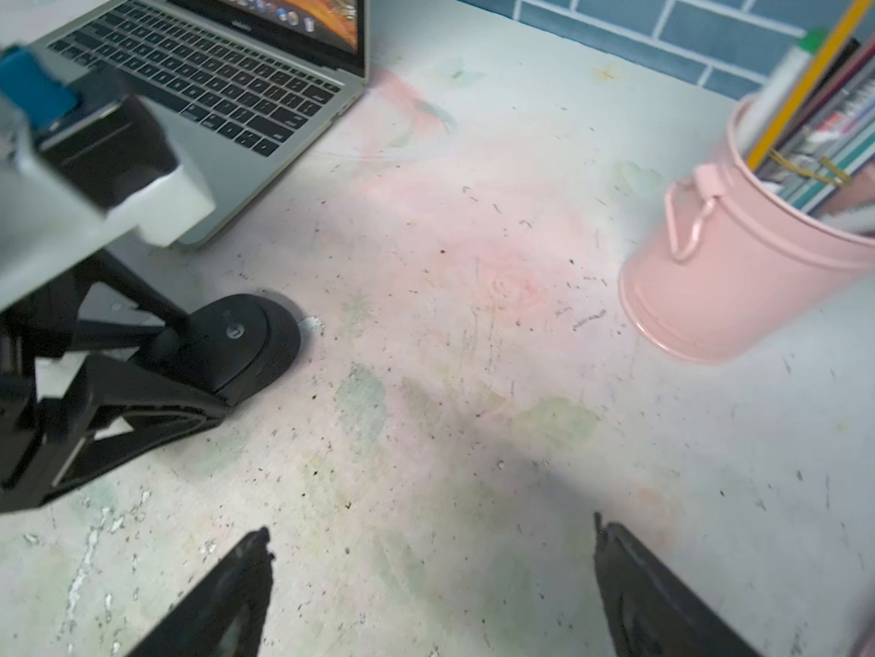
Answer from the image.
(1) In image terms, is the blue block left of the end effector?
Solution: yes
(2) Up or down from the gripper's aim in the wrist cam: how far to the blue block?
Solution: up 9.2 cm
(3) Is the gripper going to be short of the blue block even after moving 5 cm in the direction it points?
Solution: yes
